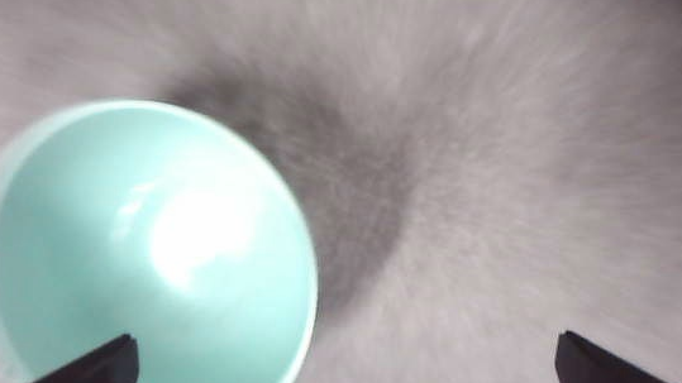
Which direction and how far sideways to align the fingertips with the bowl seen at (132, 216)? (Unit: millimeters) Reply in plain English.
Around 88 millimeters left.

Along the gripper's pointing direction, how far is the fingertip plane from the bowl seen at (132, 216)? (Unit: millimeters) Reply in plain English.
Roughly 113 millimeters ahead of the tips.

